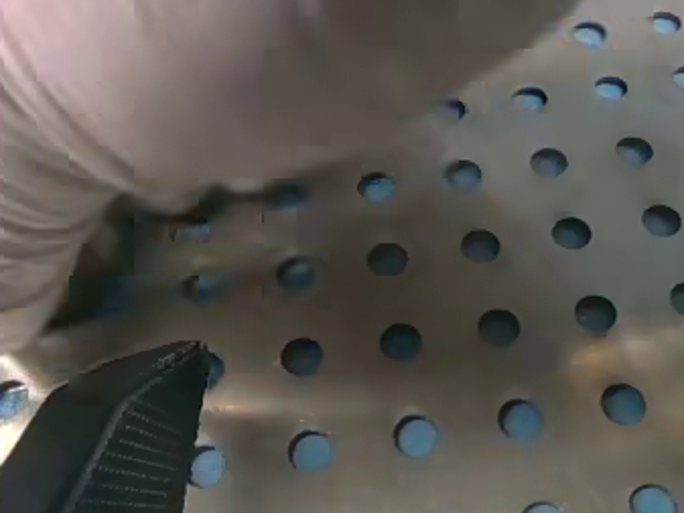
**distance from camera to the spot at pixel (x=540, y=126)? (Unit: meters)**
0.149

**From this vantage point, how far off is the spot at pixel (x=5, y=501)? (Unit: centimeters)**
6.6

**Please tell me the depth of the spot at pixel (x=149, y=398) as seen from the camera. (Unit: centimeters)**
8.3

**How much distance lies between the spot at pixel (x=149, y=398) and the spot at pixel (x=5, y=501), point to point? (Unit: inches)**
0.8

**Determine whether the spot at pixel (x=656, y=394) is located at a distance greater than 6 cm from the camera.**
Yes

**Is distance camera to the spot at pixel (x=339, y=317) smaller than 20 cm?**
Yes

